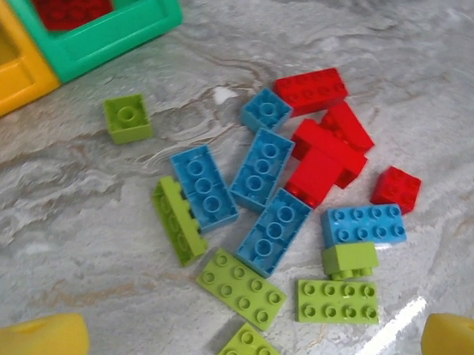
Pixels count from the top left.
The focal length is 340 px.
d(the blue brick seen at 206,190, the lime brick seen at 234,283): 75 millimetres
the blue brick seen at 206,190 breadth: 32 millimetres
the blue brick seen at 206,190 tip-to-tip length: 66 millimetres
